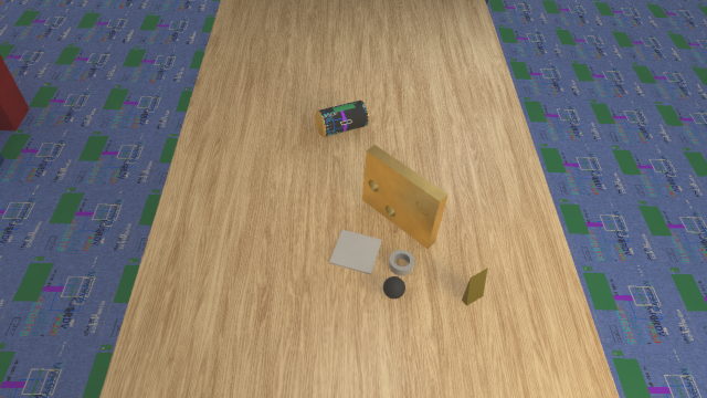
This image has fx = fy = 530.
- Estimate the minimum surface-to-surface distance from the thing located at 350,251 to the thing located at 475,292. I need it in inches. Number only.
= 7.2
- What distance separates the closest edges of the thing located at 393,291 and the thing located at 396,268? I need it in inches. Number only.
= 0.9
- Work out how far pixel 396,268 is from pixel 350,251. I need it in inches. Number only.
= 4.0
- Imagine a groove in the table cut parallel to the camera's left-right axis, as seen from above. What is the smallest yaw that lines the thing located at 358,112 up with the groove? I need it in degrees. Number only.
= 24
